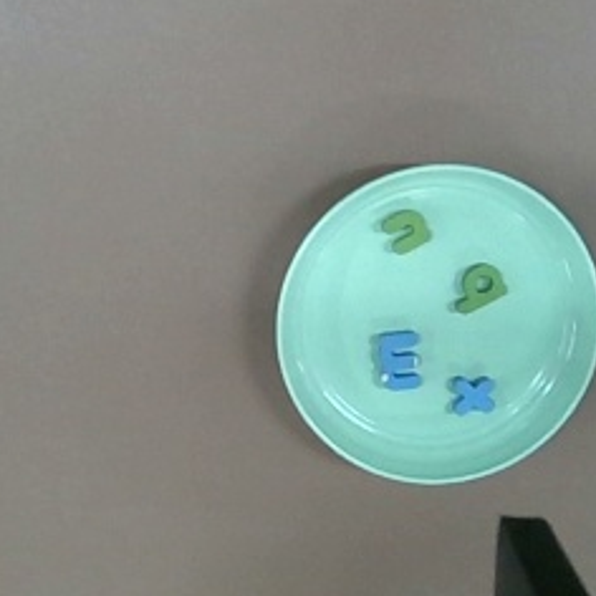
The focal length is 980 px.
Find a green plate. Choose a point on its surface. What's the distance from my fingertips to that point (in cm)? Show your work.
Where the fingertips would meet: at (209, 572), depth ≈ 16.4 cm
Green plate: at (450, 256), depth ≈ 61.0 cm
Ahead = object depth - fingertip depth = 61.0 - 16.4 = 44.6 cm
Right of the fingertips ≈ 12.2 cm
Down from the fingertips ≈ -2.9 cm
Distance = √(ahead² + right² + down²) = √(44.6² + 12.2² + (-2.9)²) = 46.3 cm
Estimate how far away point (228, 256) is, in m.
0.609
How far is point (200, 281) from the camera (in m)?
0.610
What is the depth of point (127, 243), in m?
0.604
